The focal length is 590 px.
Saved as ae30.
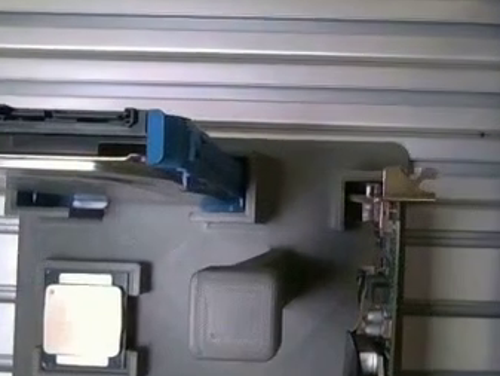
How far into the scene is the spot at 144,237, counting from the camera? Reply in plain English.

I'd say 339 mm.

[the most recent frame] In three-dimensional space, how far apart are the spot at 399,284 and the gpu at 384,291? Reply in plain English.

About 8 mm, straight-line.

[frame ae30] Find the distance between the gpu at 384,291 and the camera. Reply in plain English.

The depth is 245 mm.

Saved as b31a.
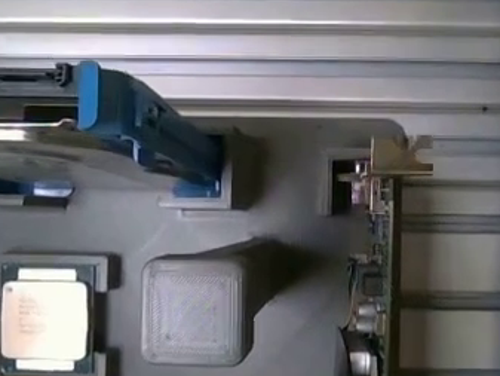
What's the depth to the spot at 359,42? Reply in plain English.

About 300 mm.

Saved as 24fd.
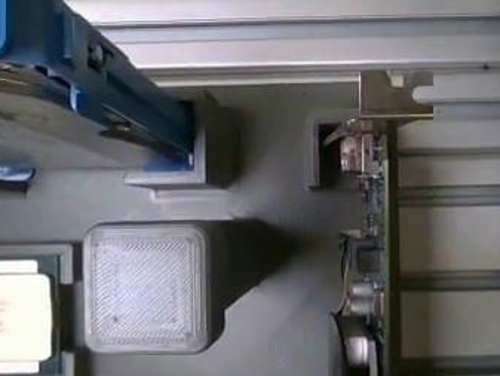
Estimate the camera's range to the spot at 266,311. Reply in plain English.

Roughly 265 mm.

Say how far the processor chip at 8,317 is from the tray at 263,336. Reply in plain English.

I'd say 111 mm.

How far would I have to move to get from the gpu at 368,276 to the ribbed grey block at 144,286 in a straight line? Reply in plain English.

Straight line: 86 mm.

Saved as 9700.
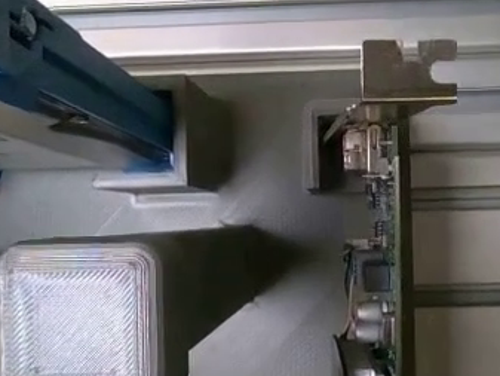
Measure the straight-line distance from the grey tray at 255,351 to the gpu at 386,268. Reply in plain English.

Roughly 91 mm in a straight line.

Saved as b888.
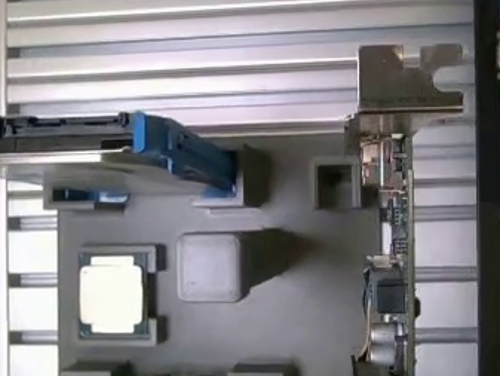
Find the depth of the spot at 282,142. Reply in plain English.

388 mm from the camera.

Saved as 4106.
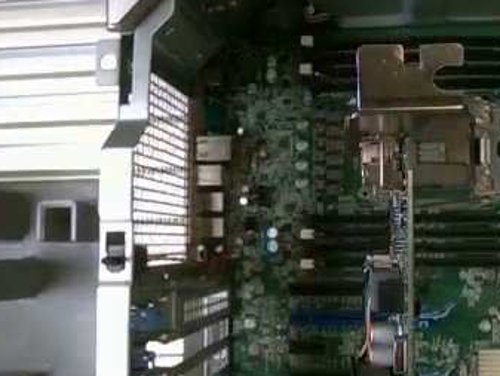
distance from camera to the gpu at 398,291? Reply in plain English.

Its depth is about 137 mm.

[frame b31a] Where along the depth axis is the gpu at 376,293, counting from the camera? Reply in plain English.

Somewhere near 218 mm.

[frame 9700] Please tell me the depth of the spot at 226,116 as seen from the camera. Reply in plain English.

It's about 241 mm away.

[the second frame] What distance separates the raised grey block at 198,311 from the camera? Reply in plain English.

It's 158 mm away.

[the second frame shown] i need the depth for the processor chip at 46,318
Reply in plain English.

Looks like 296 mm.

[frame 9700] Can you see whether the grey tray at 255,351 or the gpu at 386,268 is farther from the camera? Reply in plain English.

The grey tray is further.

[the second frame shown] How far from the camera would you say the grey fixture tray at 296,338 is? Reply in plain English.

I'd say 291 mm.

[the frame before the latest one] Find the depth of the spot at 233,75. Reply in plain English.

Roughly 403 mm.

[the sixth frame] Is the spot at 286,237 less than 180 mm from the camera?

nope

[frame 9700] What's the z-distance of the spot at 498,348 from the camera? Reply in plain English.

Maybe 223 mm.

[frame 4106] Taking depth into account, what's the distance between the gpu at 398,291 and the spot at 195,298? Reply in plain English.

Somewhere around 230 mm.

